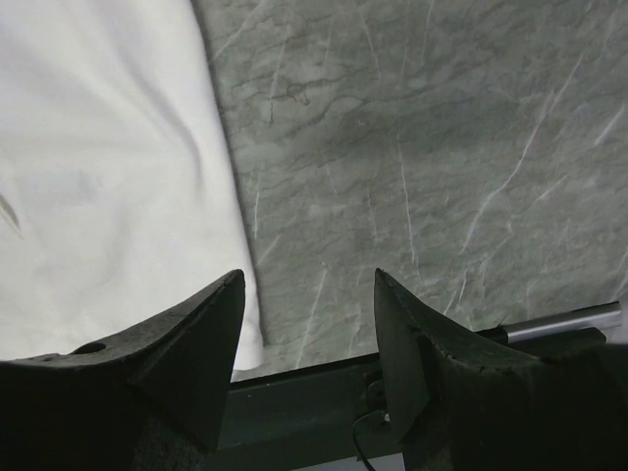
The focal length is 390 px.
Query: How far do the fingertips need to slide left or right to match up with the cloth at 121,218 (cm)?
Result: Roughly 11.1 centimetres to the left for the cloth at 121,218.
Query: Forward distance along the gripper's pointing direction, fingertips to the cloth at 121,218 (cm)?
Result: 6.6 centimetres.
